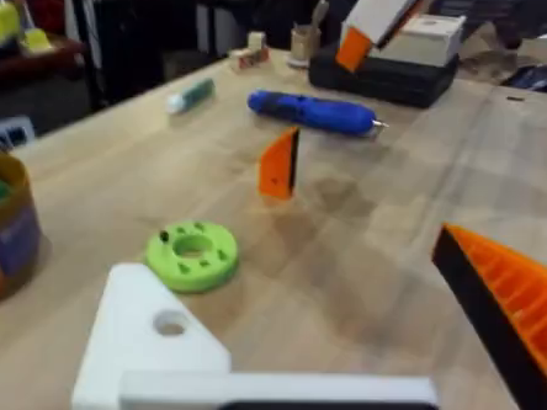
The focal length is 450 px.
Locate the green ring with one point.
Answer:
[191,253]

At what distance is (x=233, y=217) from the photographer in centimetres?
50.5

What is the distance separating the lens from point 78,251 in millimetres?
440

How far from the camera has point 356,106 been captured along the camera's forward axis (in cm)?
67.4

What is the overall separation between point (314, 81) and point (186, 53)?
176.9 cm

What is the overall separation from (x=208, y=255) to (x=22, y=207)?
0.549 ft

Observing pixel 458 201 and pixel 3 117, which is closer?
pixel 458 201

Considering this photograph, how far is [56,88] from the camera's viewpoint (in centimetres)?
339.4

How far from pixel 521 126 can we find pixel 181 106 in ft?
1.776

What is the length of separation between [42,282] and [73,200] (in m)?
0.145

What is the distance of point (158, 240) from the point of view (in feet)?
1.402

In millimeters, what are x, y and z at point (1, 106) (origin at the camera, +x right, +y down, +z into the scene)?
(-1937, -705, 3041)

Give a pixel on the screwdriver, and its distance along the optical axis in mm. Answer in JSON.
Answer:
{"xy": [317, 111], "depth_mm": 689}

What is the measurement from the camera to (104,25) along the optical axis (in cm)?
253.2

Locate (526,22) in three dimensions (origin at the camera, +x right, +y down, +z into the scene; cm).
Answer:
(74.3, -53.9, 142.4)

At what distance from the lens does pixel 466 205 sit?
55.1 centimetres

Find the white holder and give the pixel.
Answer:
(147, 347)

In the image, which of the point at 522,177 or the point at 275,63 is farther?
the point at 275,63

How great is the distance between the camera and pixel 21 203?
14.17 inches

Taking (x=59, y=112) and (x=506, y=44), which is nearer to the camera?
(x=506, y=44)
